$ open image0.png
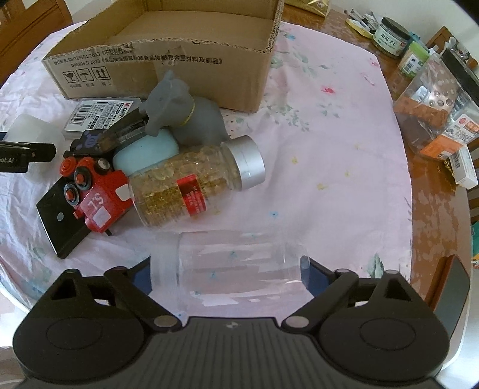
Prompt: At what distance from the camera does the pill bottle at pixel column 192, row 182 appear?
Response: 13.8 cm

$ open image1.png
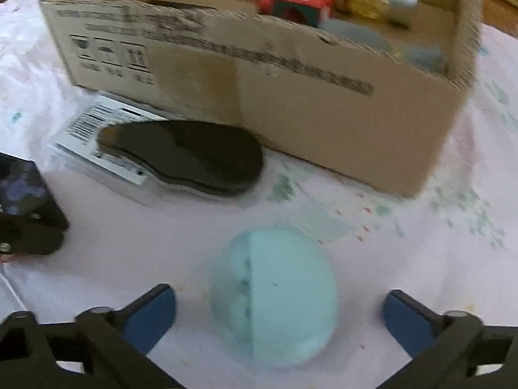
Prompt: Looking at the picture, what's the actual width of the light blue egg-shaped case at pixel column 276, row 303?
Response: 5.0 cm

